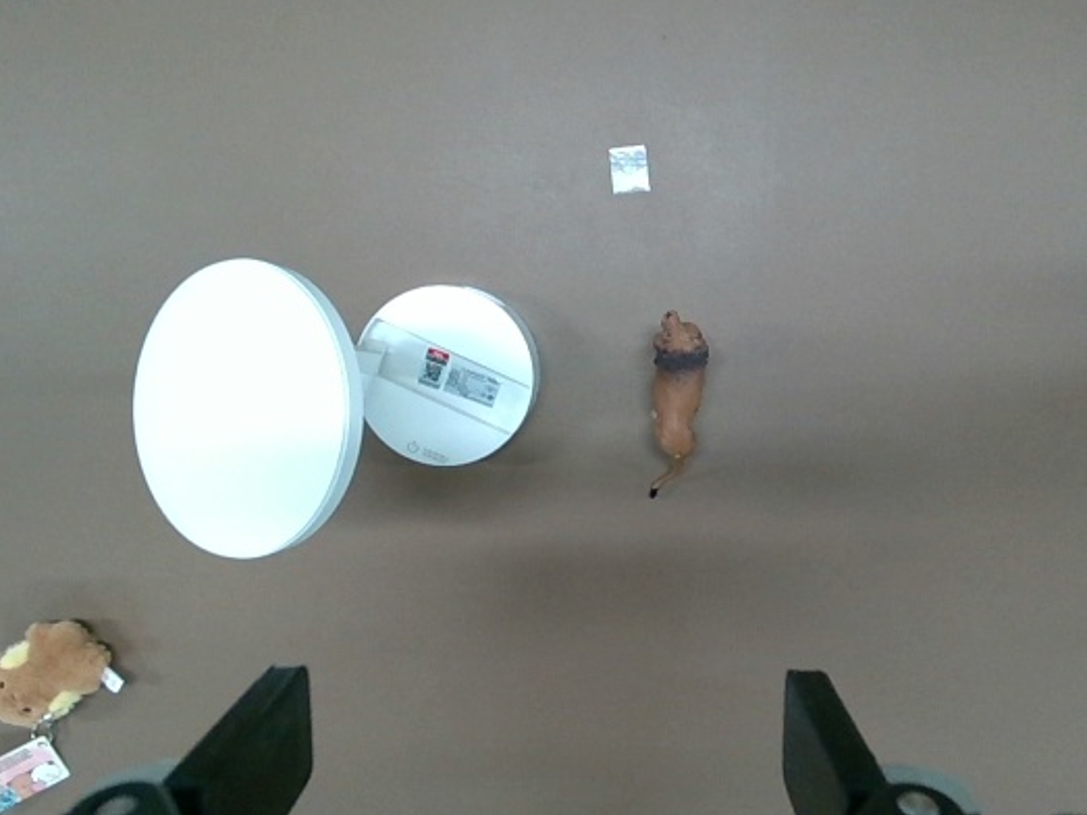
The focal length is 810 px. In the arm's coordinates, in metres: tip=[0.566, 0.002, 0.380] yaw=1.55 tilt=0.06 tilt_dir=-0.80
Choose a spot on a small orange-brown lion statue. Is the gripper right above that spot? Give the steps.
Small orange-brown lion statue: pixel (680, 344)
Where the gripper would land: (612, 398)
Offset right in the picture ~ 0.042 m
Offset up in the picture ~ 0.043 m
Picture right, in the arm's axes = (cos(yaw), sin(yaw)) = (cos(1.55), sin(1.55)) = (0.021, 1.000)
Picture up, in the arm's axes = (-sin(yaw), cos(yaw)) = (-1.000, 0.021)
Move = offset right * picture right + offset up * picture up = 0.042 * (0.021, 1.000) + 0.043 * (-1.000, 0.021) = (-0.042, 0.043) m
Target = tip + move = (0.566, 0.002) + (-0.042, 0.043) = (0.524, 0.045) m
Length of the move = sqrt((-0.042)**2 + 0.043**2) = 0.060 m
Lined up (within 0.02 m)? 0.060 >= 0.02, so no
